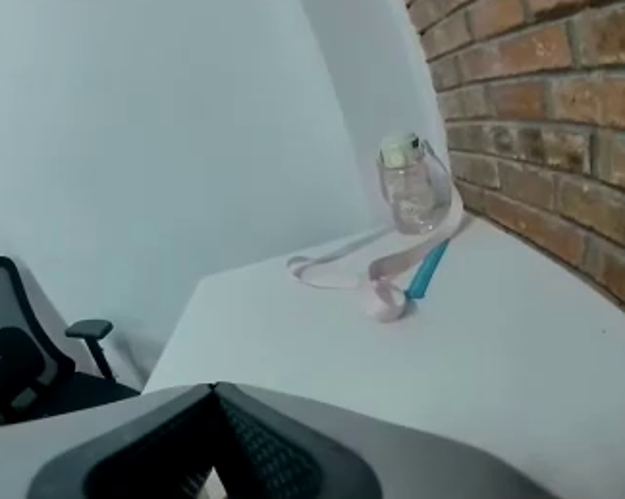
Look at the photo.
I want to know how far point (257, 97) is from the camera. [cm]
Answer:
Approx. 66.5 centimeters
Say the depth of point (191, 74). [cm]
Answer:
Approx. 62.5 centimeters
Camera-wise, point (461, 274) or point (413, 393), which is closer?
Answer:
Point (413, 393)
